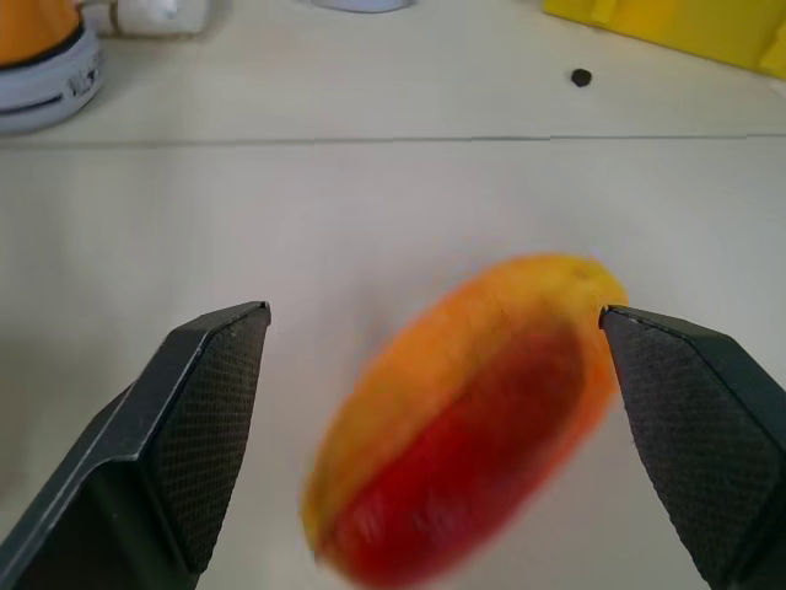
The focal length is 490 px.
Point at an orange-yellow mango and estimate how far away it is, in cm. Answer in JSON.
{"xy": [473, 412], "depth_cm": 10.0}
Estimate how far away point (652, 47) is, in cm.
30.0
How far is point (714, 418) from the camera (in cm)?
6.6
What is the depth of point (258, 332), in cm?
9.5
